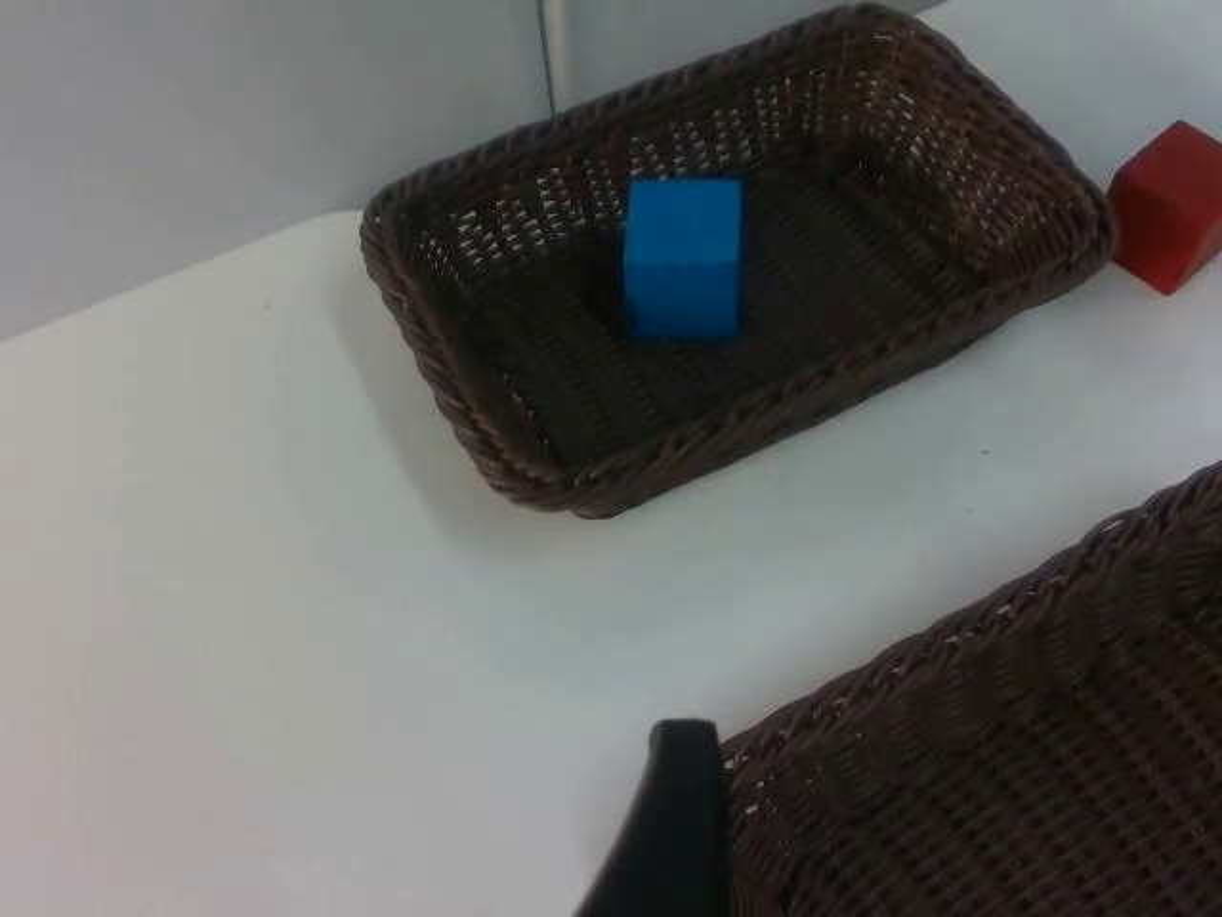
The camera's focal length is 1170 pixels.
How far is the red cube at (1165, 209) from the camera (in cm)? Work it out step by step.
Real span ≈ 7.3 cm
Endpoints: (1165, 132), (1165, 293)
Span in pixels = 293 - 132 = 161 px
Distance = focal length × real span / span in pixels = 1170 × 7.3 / 161 = 53.0 cm
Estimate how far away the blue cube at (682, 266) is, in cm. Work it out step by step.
Real span ≈ 6.8 cm
Endpoints: (682, 180), (682, 337)
Span in pixels = 337 - 180 = 157 px
Distance = focal length × real span / span in pixels = 1170 × 6.8 / 157 = 50.7 cm
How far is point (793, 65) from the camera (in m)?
0.569
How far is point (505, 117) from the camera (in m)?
0.624
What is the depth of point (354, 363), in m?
0.564
